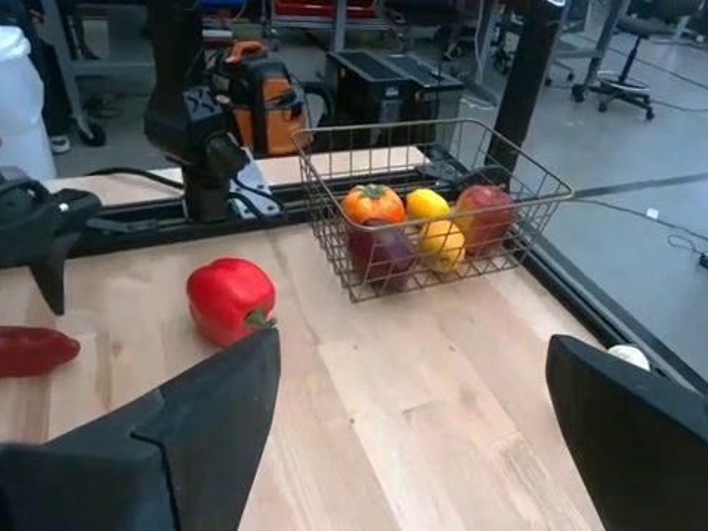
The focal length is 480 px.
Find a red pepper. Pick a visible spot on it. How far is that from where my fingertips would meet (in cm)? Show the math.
Where the fingertips would meet: at (420, 348), depth ≈ 10.9 cm
Red pepper: at (231, 292), depth ≈ 43.9 cm
Ahead = object depth - fingertip depth = 43.9 - 10.9 = 33.0 cm
Right of the fingertips ≈ -14.2 cm
Down from the fingertips ≈ 0.5 cm
Distance = √(ahead² + right² + down²) = √(33.0² + (-14.2)² + 0.5²) = 35.9 cm
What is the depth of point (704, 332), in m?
1.89
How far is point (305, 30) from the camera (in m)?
4.07
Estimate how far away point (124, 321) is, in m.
0.48
